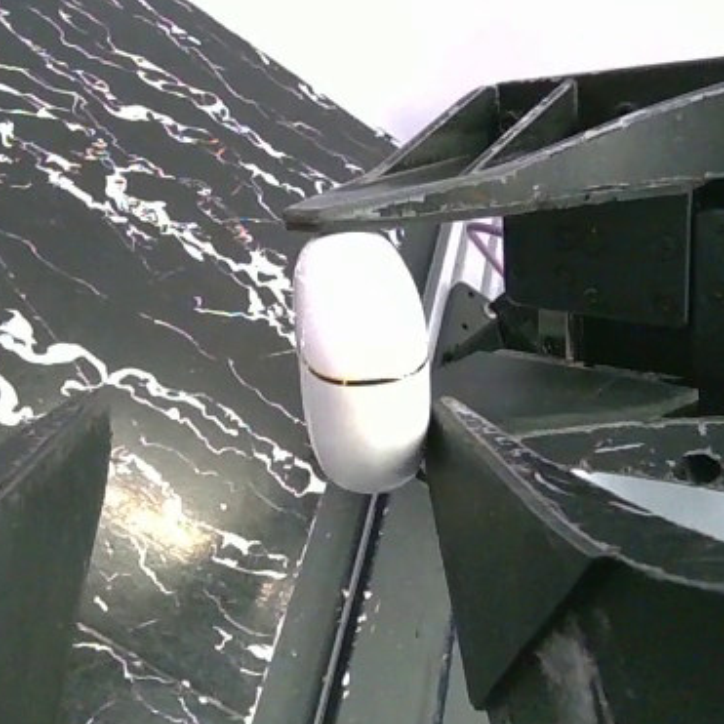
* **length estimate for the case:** 5 cm
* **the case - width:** 2 cm
